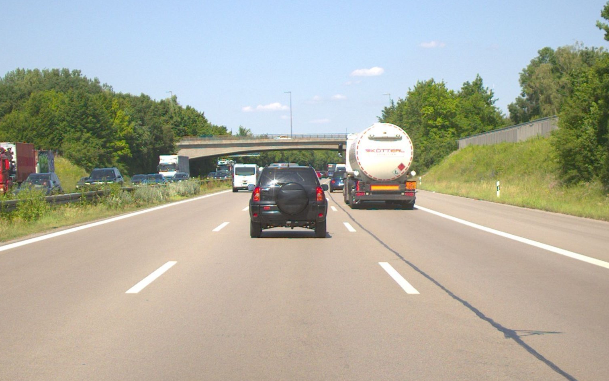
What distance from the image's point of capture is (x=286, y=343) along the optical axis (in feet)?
40.5

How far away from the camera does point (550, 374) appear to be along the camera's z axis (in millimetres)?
10449

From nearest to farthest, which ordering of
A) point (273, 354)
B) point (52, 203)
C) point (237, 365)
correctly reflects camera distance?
point (237, 365)
point (273, 354)
point (52, 203)

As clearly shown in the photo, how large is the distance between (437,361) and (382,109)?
42431 millimetres

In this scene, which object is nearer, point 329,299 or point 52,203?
point 329,299

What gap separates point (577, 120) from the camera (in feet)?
226

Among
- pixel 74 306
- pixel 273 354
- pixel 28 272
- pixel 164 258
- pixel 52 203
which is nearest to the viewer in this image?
pixel 273 354

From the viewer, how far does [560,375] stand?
34.3 feet

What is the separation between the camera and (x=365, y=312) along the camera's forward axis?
48.5ft

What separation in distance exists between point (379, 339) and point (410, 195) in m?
40.6

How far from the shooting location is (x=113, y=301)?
52.5 ft

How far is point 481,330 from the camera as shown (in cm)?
1330

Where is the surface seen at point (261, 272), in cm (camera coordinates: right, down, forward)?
(-63, 121, 2044)

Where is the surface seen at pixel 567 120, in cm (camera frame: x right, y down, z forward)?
(1405, -370, 7371)

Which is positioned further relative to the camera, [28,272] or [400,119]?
[400,119]

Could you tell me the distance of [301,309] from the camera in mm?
15102

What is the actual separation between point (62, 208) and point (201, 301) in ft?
81.0

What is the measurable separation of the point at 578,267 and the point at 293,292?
6.46 meters

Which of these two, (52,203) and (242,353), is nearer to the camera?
(242,353)

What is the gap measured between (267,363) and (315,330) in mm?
2281

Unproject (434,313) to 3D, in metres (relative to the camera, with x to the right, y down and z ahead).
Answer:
(1.40, 1.32, 14.86)

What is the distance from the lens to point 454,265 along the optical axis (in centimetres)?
2218

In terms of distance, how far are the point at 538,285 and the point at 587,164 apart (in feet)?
165
